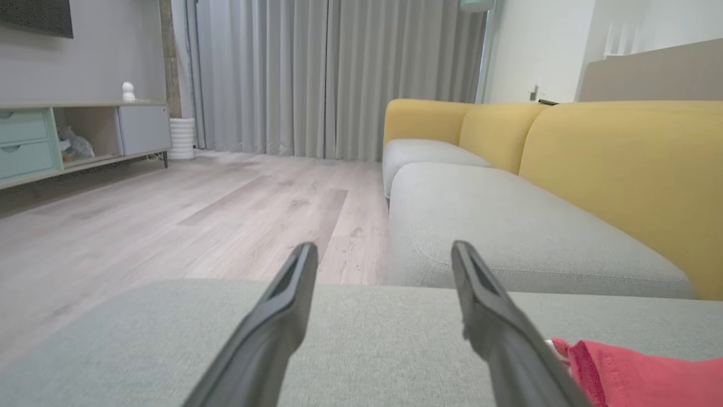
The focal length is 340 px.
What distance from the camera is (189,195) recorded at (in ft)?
6.80

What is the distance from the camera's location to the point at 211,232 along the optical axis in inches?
60.39

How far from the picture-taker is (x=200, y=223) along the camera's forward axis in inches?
64.16

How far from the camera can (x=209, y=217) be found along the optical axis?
1.71 m

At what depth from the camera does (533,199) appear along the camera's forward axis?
96.6 centimetres

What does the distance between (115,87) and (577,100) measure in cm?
311.0

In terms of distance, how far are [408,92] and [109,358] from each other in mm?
3574

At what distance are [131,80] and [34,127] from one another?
4.356 feet

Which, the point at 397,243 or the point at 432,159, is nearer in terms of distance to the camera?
the point at 397,243

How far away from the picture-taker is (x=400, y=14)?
11.060 feet

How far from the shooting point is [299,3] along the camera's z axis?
3.39 meters

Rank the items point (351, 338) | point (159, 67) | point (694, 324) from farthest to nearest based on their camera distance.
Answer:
point (159, 67) → point (694, 324) → point (351, 338)

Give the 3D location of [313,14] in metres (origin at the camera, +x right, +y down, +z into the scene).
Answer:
(-0.466, -1.842, 3.403)

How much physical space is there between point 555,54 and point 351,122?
2107 millimetres

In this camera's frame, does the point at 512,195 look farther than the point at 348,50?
No

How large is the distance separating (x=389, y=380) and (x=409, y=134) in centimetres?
269.6

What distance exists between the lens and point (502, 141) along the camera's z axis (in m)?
1.80

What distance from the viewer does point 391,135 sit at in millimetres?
2881

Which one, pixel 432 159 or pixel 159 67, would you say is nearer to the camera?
pixel 432 159

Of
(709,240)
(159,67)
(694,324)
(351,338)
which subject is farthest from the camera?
(159,67)

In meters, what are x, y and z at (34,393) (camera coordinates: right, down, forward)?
(-0.250, 0.145, 0.248)

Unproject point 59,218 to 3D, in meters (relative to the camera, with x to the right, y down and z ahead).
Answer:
(-1.401, 0.069, 1.590)

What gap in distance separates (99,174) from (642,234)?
3033mm
